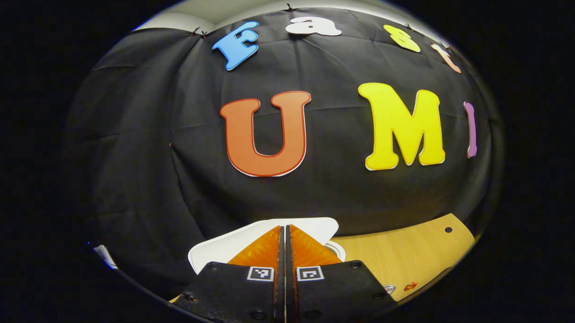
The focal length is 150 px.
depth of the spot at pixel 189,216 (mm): 492
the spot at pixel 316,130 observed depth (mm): 400
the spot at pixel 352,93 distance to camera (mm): 351
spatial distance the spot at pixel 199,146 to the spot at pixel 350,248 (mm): 699
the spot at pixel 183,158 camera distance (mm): 474
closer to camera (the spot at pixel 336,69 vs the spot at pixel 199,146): spot at pixel 336,69
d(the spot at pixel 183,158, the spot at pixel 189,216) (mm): 282
